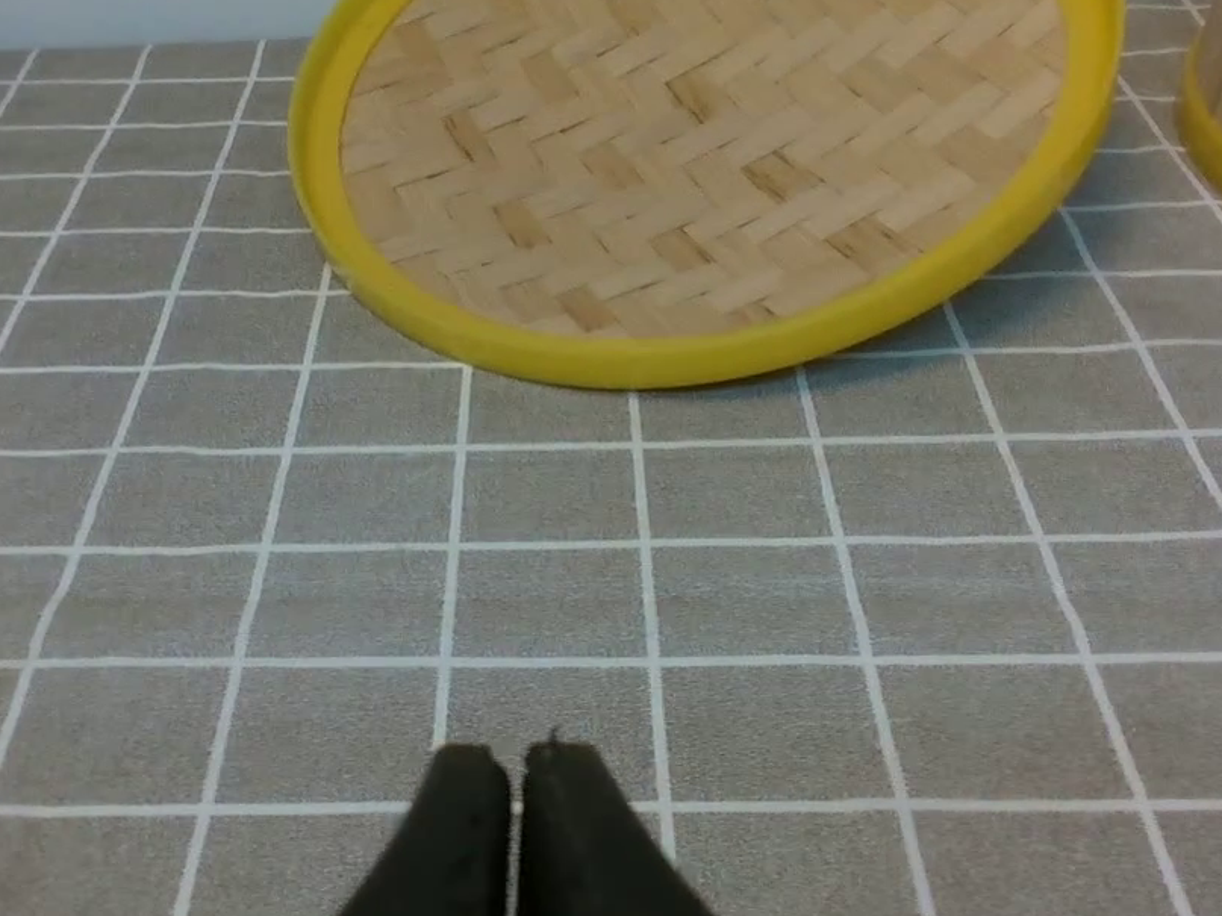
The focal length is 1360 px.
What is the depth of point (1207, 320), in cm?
39.4
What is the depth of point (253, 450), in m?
0.369
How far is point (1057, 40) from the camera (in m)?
0.404
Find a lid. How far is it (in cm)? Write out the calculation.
Location: (709, 155)
Edges: (291, 166), (1084, 166)
Apparent size = 1084 − 291 = 793 px
Real size ≈ 23.6 cm
Depth = focal length × real size / apparent size = 1360 × 23.6 / 793 = 40.5 cm
